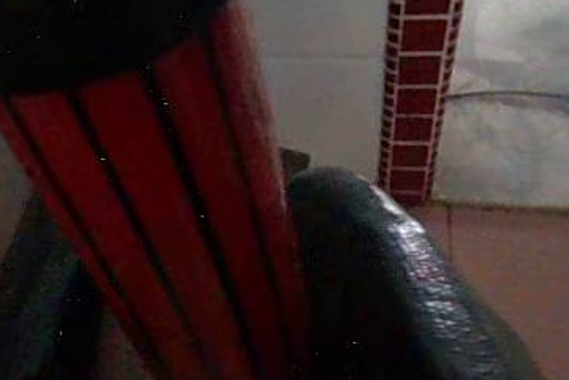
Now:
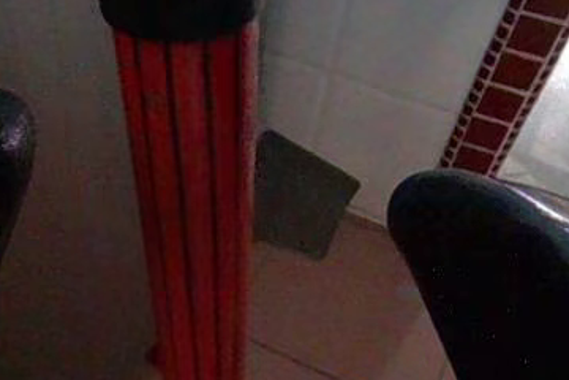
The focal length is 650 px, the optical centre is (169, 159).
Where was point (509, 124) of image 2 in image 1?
[441, 52]
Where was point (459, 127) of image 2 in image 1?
[389, 71]
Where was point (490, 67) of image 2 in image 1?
[400, 0]
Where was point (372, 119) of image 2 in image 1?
[296, 90]
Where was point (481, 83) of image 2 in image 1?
[395, 19]
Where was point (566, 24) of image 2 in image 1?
out of view
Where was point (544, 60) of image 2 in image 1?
out of view
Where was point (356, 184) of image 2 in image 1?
[305, 158]
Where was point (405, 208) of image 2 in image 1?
on the gripper
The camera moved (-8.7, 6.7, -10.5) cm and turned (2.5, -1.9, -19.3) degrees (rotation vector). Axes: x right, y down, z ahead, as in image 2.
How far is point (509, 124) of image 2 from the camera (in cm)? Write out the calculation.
Match in image 1: (441, 52)
Lens distortion: small
With the camera's turn undone = (441, 52) rotated by (-2.5, 1.9, 19.3) degrees = (481, 179)
Shift in y = 179 - 124 = 55 px
Pixels from centre = 179 - 159 = 20 px
Depth = (focal length · move down - pixels from centre · move ahead) / shift = (650 · 6.7 - 20 · (-10.5)) / 55 = (4355 - (-210)) / 55 = 4565 / 55 = 83.0 cm
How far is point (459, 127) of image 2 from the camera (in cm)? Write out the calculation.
Match in image 1: (389, 71)
Lens distortion: small
With the camera's turn undone = (389, 71) rotated by (-2.5, 1.9, 19.3) degrees = (425, 180)
Shift in y = 180 - 127 = 53 px
Pixels from centre = 180 - 159 = 21 px
Depth = (focal length · move down - pixels from centre · move ahead) / shift = (650 · 6.7 - 21 · (-10.5)) / 53 = (4355 - (-220.5)) / 53 = 4575.5 / 53 = 86.3 cm
